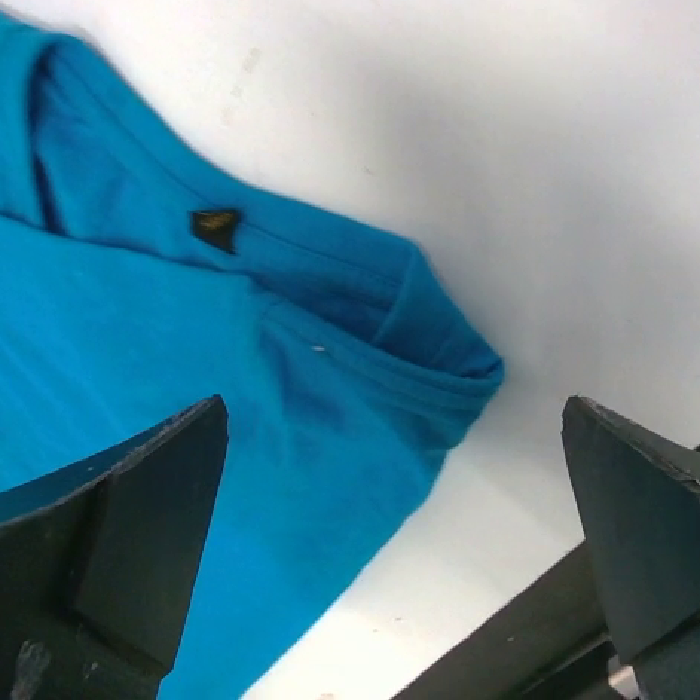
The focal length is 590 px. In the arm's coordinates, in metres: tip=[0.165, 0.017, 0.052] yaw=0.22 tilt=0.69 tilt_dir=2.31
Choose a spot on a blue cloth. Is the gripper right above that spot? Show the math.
Blue cloth: at (80, 320)
Spot straight below the gripper: (433, 369)
Gap right in the image ≈ -0.145 m
Gap up in the image ≈ 0.002 m
Image right, in the arm's axes = (cos(yaw), sin(yaw)) = (cos(0.22), sin(0.22)) = (0.976, 0.218)
Image up, in the arm's axes = (-sin(yaw), cos(yaw)) = (-0.218, 0.976)
Move = gap right · image right + gap up · image up = -0.145 · (0.976, 0.218) + 0.002 · (-0.218, 0.976) = (-0.142, -0.030) m
Target = tip + move = (0.165, 0.017) + (-0.142, -0.030) = (0.023, -0.013) m
Distance to move = √((-0.142)² + (-0.030)²) = 0.145 m
Lined up (within 0.02 m)? 0.145 ≥ 0.02, so no
